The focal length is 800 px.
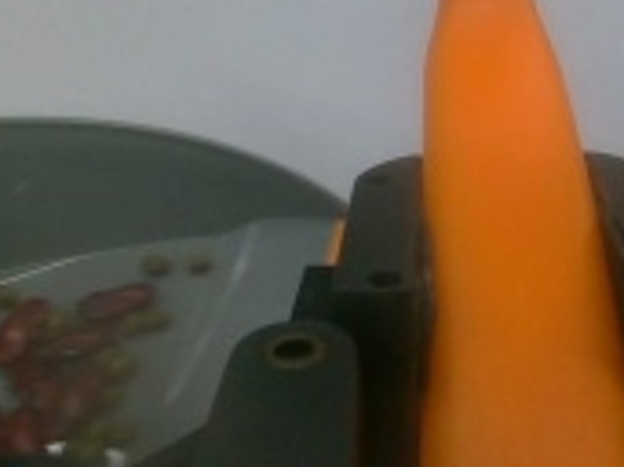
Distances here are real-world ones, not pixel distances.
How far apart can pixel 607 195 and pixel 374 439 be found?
41mm

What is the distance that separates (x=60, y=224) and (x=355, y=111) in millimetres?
82

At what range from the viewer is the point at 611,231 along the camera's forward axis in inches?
3.43

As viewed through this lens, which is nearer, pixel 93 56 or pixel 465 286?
pixel 465 286

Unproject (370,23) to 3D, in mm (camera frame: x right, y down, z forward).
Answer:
(19, -68, 251)

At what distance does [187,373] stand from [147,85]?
0.10 meters

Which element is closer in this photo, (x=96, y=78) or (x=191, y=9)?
(x=96, y=78)

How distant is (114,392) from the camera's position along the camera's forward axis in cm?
16.5

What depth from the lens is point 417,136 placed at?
21.2 centimetres

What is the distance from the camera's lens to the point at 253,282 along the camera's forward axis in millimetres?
182

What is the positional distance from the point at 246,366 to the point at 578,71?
185mm

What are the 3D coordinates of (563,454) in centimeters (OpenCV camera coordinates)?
(2.3, 2.0, 7.2)

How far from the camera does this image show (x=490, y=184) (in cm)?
10.1

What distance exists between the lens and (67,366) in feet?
0.56

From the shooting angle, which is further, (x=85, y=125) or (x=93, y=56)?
(x=93, y=56)

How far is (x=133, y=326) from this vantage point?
0.583ft

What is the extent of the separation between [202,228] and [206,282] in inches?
0.63

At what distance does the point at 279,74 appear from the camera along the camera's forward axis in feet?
0.78

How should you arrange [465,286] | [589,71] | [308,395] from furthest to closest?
[589,71] → [465,286] → [308,395]

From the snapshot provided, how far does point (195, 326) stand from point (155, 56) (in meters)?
0.11

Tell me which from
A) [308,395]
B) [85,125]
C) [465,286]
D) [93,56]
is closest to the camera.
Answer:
[308,395]

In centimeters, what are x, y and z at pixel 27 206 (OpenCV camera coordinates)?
(-6.3, -0.7, 18.9)

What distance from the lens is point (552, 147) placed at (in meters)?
0.11
